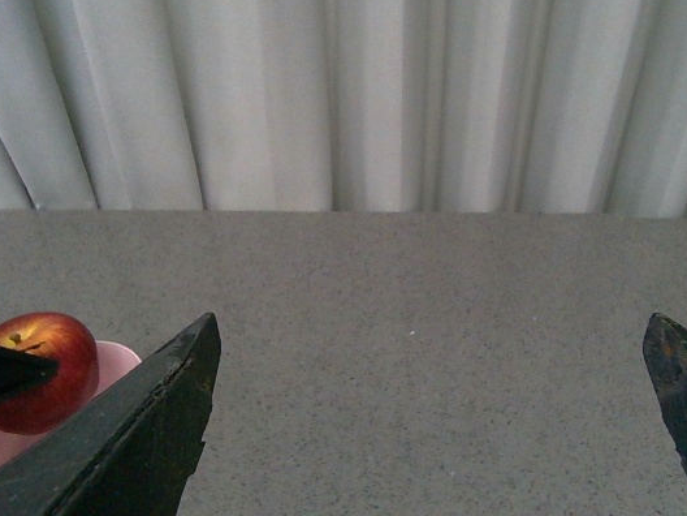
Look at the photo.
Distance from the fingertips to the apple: 34.3 cm.
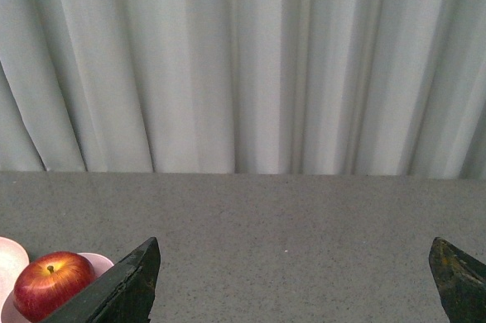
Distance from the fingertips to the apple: 35.7 cm.
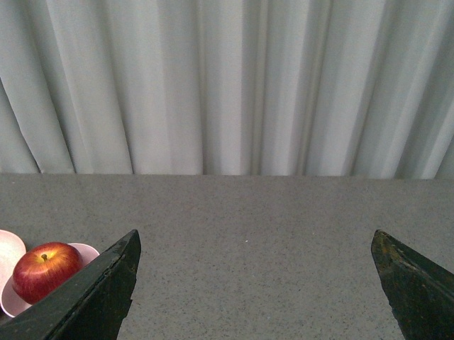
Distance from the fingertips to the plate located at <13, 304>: 41.6 cm.
